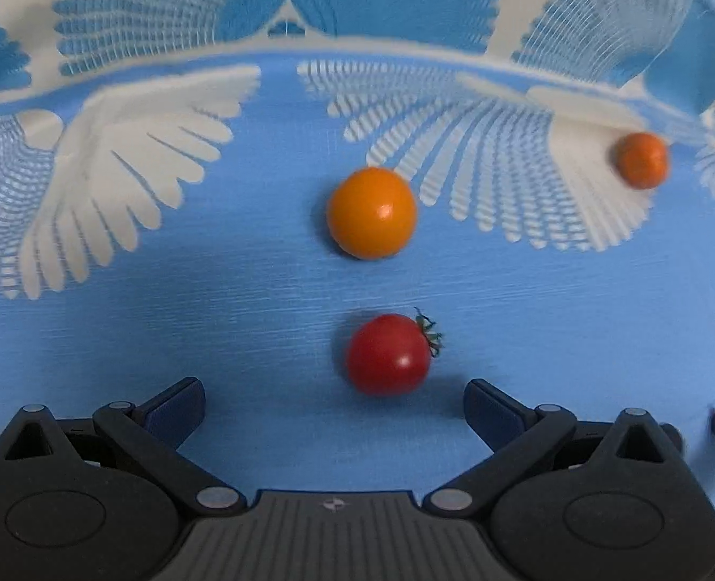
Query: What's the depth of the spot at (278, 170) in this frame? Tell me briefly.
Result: Roughly 18.1 cm from the viewpoint.
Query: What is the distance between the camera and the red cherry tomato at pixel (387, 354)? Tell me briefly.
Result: Roughly 14.0 cm.
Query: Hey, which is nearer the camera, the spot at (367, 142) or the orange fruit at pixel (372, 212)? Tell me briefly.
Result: The orange fruit at pixel (372, 212), it seems.
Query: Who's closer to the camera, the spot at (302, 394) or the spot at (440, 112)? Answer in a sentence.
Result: That would be the spot at (302, 394).
